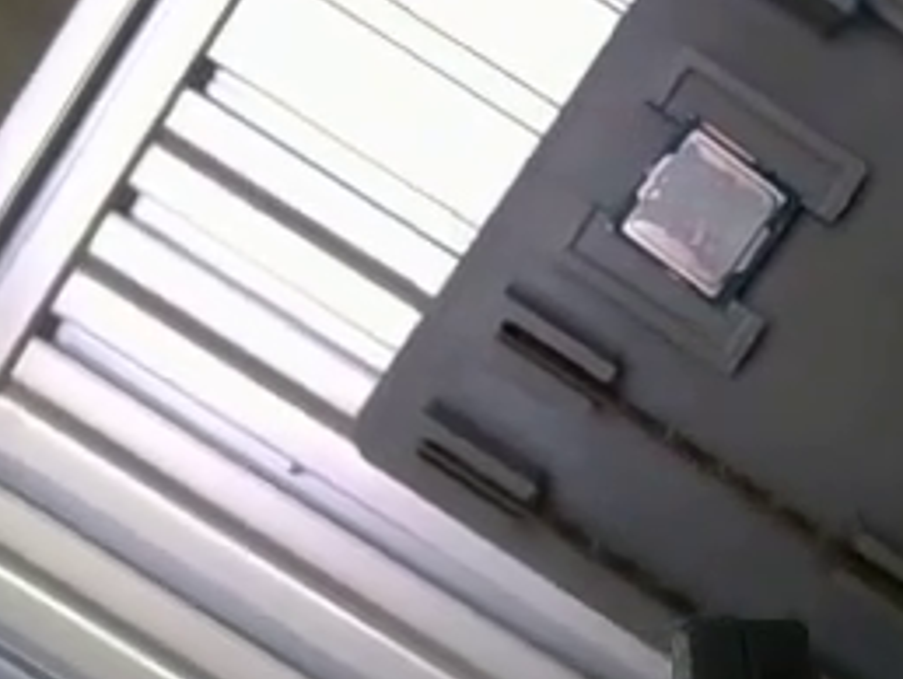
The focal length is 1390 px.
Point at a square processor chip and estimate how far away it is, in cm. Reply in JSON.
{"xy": [705, 215], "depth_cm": 35.4}
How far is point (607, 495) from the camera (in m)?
0.37
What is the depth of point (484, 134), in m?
0.37
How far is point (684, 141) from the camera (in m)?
0.35
